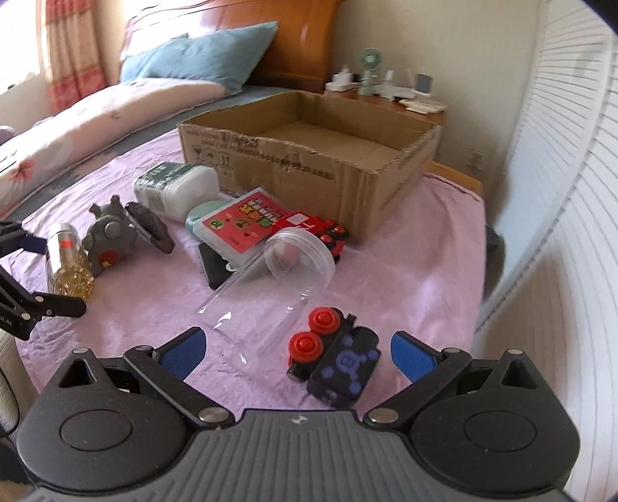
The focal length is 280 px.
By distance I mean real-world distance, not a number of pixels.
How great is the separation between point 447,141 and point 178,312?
1.29 meters

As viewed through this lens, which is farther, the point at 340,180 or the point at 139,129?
the point at 139,129

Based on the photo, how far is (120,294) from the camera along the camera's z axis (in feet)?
0.68

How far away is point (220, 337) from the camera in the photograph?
0.616ft

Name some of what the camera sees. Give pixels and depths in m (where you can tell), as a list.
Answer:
- red card case [247, 220]: 0.237 m
- red toy truck [309, 228]
- clear empty jar [270, 286]
- open cardboard box [309, 155]: 0.219 m

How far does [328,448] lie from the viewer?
4.7 centimetres

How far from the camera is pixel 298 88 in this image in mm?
1062

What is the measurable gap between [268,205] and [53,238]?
0.694 ft

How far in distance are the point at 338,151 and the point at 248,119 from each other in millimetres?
141

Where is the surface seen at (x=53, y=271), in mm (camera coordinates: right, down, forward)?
(-198, 6, 169)

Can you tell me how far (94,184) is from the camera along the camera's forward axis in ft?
1.15

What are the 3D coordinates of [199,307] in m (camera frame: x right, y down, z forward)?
(-0.075, 0.032, 0.205)

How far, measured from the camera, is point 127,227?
22.6cm

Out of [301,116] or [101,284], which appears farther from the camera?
[301,116]

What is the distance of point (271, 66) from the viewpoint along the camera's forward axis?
105.8 centimetres

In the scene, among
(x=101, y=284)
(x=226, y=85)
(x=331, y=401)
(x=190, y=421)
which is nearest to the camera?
(x=190, y=421)

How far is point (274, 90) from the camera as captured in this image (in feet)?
3.38

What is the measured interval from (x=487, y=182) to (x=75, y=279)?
55.93 inches
